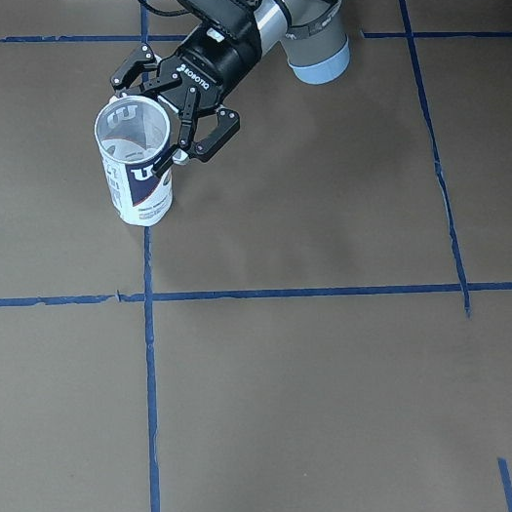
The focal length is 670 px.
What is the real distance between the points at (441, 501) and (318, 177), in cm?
42.1
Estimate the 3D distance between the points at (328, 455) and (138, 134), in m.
0.43
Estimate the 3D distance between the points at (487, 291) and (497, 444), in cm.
18.7
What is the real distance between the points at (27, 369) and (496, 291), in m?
0.59
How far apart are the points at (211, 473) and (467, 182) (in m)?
0.52
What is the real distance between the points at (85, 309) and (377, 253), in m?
0.38
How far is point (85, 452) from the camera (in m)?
0.76
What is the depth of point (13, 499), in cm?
73.5
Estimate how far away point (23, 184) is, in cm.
88.9
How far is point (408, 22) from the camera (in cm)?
102.8
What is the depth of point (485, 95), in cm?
98.0
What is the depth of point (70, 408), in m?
0.78
